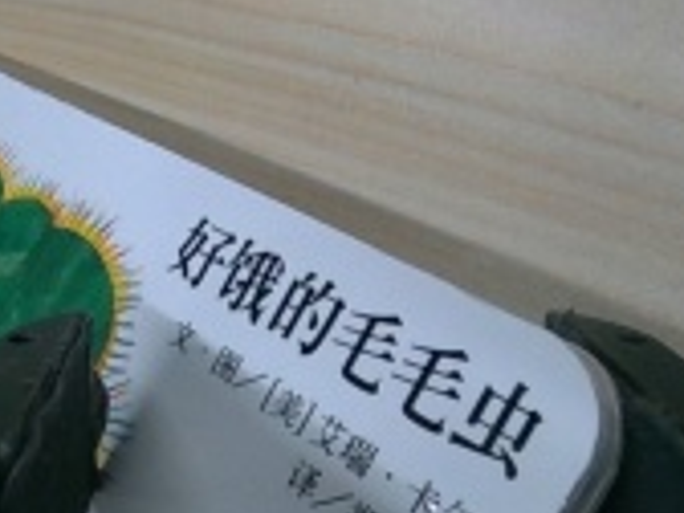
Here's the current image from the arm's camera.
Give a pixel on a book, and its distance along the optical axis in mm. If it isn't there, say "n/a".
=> (254, 502), 89 millimetres
